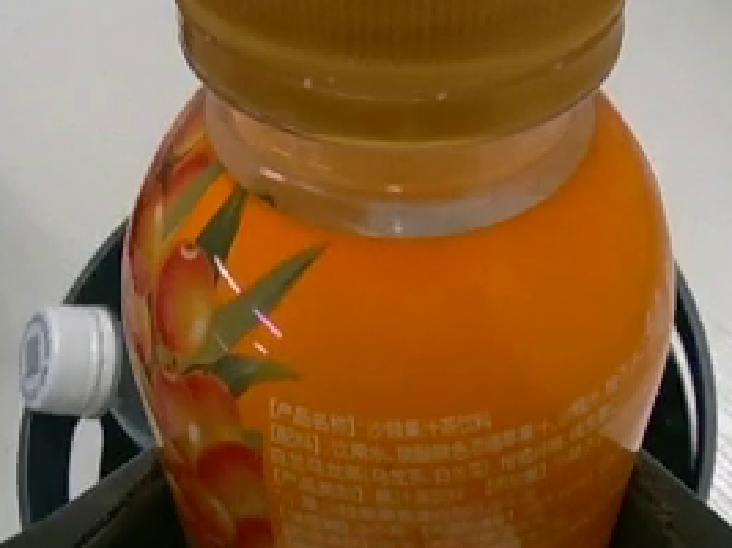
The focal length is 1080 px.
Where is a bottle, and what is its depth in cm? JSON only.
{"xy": [401, 256], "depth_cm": 9.6}
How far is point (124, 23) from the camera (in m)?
0.68
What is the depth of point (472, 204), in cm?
9.5
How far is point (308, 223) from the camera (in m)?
0.10
